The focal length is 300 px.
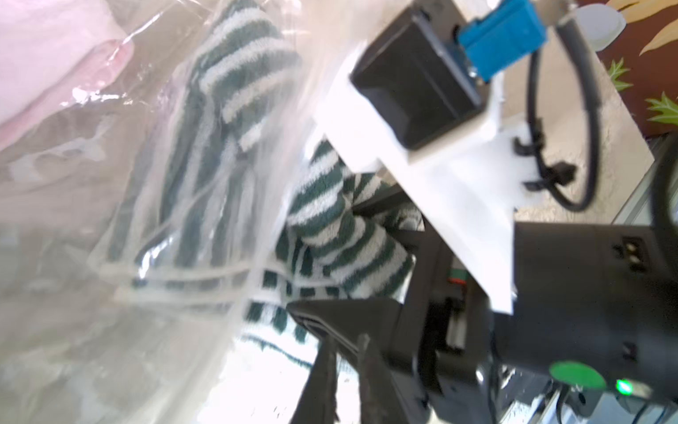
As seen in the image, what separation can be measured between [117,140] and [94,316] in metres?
0.098

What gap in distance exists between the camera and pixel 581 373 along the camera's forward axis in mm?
104

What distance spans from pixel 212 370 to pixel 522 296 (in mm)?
180

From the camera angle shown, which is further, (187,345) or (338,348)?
(187,345)

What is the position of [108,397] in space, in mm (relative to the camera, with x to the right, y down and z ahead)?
(-127, 95, 179)

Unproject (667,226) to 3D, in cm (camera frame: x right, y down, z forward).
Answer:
(11.0, 0.4, 9.5)

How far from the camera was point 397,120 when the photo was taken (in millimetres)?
86

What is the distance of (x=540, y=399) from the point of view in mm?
272

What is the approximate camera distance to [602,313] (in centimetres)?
9.7

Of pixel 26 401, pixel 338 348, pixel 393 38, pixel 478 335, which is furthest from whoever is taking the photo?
pixel 26 401

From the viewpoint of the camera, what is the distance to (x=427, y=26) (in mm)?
76

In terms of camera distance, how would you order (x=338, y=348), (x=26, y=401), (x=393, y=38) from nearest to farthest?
(x=393, y=38), (x=338, y=348), (x=26, y=401)

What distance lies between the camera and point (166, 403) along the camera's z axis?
187 mm

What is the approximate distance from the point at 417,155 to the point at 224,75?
131 millimetres

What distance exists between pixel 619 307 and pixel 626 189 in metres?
0.379

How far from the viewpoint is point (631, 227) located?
0.106 meters

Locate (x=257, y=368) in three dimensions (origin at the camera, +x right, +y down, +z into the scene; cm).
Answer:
(-5.2, 9.4, 20.3)

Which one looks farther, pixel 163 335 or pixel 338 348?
pixel 163 335

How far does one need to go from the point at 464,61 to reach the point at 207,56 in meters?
0.146

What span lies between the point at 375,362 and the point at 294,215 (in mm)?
105

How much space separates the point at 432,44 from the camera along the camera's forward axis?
0.248 ft

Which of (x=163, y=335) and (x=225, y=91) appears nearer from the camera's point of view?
(x=225, y=91)

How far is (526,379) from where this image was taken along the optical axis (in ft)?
0.887
